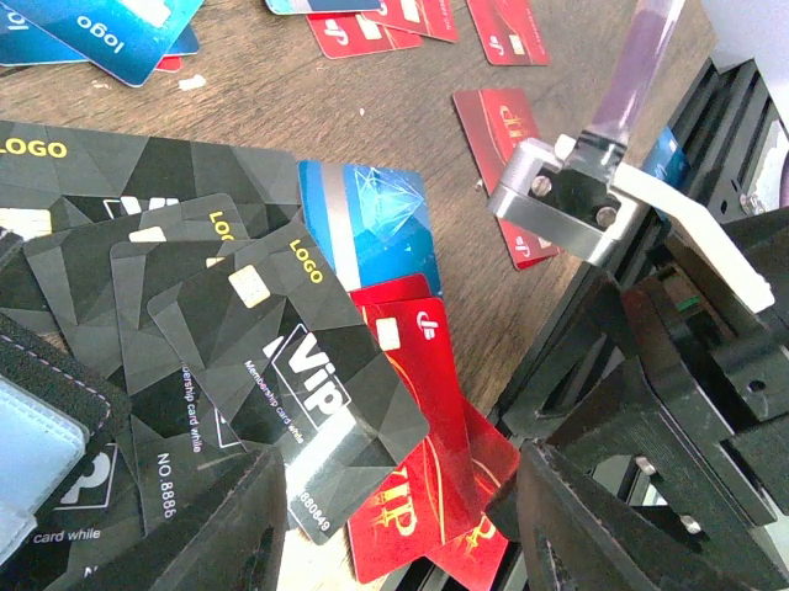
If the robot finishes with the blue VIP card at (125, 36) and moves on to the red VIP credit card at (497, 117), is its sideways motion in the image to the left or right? right
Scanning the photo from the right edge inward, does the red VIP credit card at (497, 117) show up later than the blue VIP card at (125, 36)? no
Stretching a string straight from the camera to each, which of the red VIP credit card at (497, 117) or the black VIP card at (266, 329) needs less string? the black VIP card
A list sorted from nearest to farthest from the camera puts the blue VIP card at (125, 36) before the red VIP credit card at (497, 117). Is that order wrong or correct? correct
